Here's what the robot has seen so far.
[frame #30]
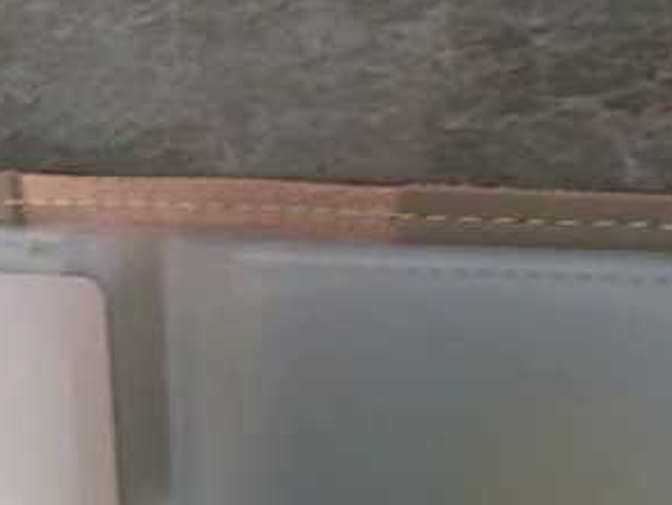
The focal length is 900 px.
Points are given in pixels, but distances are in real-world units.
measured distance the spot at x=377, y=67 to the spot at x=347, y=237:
1.8 centimetres
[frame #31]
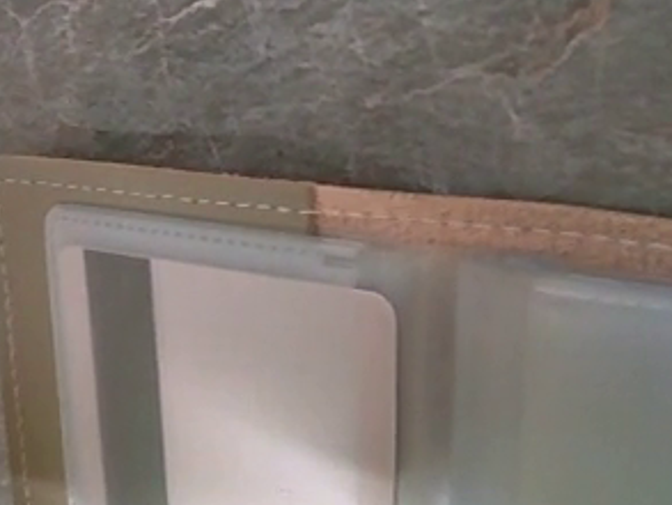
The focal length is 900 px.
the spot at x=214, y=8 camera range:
11.3 centimetres
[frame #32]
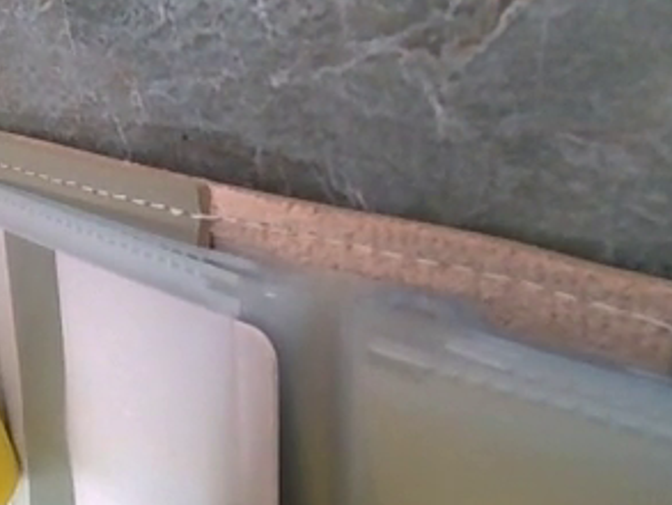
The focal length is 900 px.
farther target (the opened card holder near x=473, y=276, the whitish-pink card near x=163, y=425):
The whitish-pink card
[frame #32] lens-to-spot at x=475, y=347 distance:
7.4 centimetres
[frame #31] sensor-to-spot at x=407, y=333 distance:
10.1 centimetres
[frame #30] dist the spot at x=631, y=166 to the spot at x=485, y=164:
1.4 centimetres
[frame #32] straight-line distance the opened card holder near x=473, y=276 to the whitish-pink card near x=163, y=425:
4.3 centimetres
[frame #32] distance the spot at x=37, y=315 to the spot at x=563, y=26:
7.4 centimetres
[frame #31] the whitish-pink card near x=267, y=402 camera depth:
11.2 centimetres
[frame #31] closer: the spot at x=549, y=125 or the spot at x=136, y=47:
The spot at x=549, y=125
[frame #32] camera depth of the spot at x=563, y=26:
6.6 centimetres
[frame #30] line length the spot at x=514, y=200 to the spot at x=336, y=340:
2.3 centimetres
